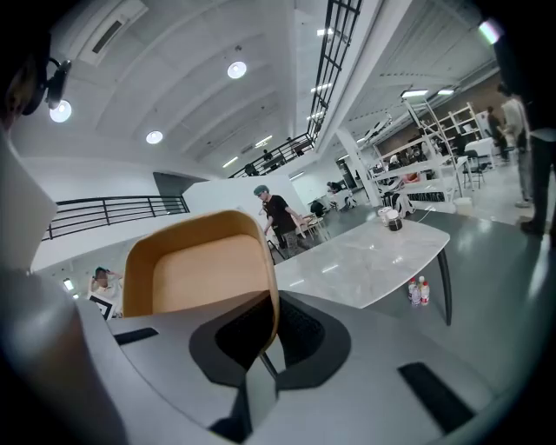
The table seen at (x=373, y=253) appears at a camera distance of 0.55 m.
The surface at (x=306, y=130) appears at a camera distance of 4.77 m.
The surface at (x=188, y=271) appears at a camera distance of 0.15 m.
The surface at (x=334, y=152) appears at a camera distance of 4.61 m.
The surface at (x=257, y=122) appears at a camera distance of 4.99 m.
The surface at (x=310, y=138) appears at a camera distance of 4.73 m.
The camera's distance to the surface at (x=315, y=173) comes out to 4.98 m.
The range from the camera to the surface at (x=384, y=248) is 0.52 m.
